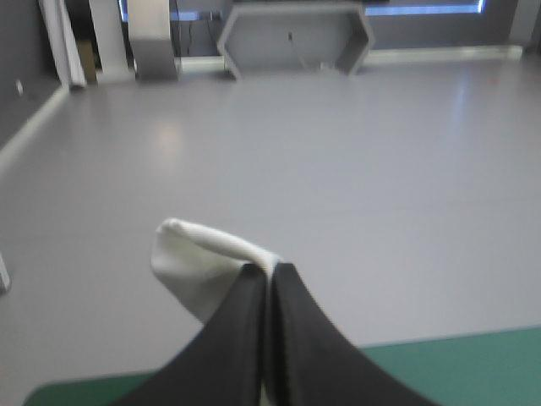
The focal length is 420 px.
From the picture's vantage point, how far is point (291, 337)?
79 mm

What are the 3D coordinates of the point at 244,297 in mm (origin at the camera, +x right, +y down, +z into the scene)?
(-5, 26, 94)

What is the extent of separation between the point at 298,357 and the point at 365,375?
12 millimetres

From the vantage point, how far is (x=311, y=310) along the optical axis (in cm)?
9.0

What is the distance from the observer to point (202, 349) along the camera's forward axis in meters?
0.076

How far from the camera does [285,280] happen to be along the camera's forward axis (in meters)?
0.103

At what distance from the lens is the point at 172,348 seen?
75.0 cm

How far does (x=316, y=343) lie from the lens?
77 millimetres

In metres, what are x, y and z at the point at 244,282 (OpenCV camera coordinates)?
(-0.005, 0.025, 0.102)

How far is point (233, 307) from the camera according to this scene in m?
0.090

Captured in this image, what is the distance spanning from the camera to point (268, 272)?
10.9 centimetres

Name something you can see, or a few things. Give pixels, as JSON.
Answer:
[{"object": "T-shirt", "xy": [198, 266]}]
